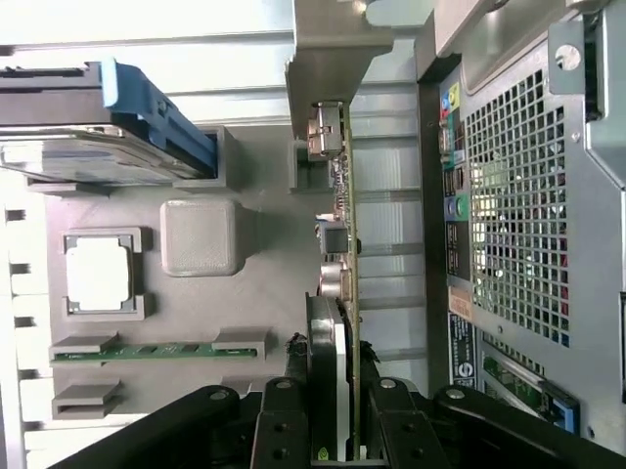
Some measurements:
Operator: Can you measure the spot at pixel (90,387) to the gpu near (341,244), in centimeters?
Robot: 24.5
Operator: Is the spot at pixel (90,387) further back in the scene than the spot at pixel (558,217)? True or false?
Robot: true
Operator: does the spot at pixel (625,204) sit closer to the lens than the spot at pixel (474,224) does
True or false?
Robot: true
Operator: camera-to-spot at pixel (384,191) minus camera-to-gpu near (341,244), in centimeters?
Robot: 15.4
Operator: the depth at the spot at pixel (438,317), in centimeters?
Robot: 27.3
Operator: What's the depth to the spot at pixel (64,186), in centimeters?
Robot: 23.8
